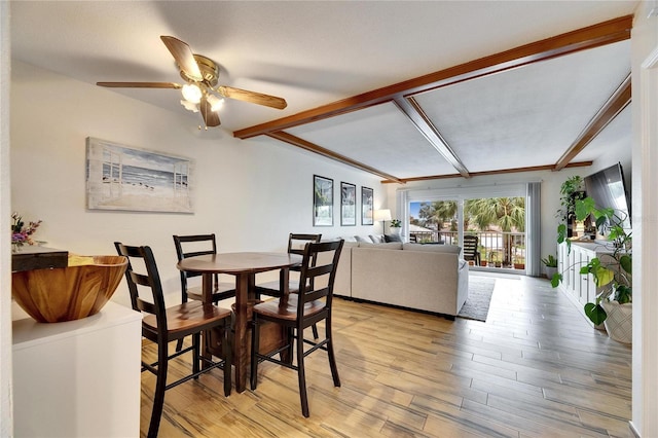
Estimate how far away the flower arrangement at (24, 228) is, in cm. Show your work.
Edges: (16, 212), (16, 246)
Actual span ≈ 24.0 cm
Span in the image = 246 - 212 = 34 px
Focal length ≈ 280 px
Distance from the camera = focal length · actual span / span in the image = 280 · 24.0 / 34 = 197.6 cm
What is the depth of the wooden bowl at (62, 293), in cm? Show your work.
Edges: (12, 298), (127, 262)
Actual span ≈ 39.5 cm
Span in the image = √((127 - 12)² + (298 - 262)²) = 121 px
Distance from the camera = focal length · actual span / span in the image = 280 · 39.5 / 121 = 91.4 cm
